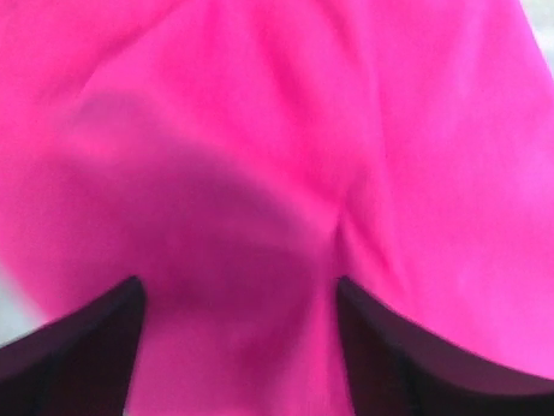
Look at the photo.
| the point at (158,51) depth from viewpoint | 15 centimeters |
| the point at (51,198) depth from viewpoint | 15 centimeters |
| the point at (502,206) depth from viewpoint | 18 centimeters |
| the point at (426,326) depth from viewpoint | 18 centimeters |
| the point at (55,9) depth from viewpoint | 14 centimeters |
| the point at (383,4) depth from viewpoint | 16 centimeters |
